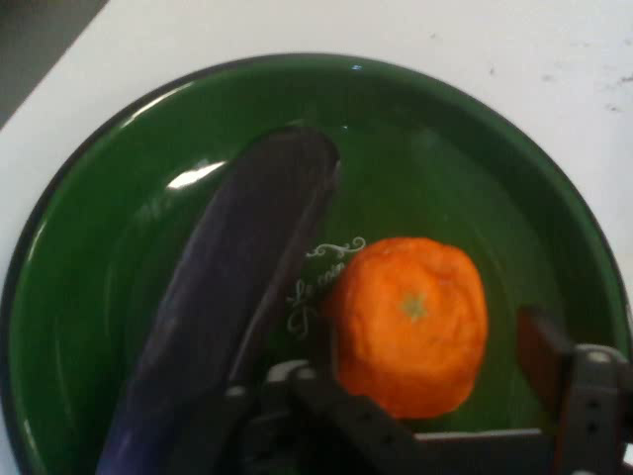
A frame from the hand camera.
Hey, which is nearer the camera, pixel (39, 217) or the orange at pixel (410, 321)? orange at pixel (410, 321)
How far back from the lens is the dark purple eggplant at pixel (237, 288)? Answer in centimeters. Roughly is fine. 18
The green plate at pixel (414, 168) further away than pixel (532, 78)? no
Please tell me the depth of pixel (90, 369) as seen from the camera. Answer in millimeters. 215
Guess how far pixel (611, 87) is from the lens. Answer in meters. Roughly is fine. 0.32
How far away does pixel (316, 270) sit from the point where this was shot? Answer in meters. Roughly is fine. 0.25
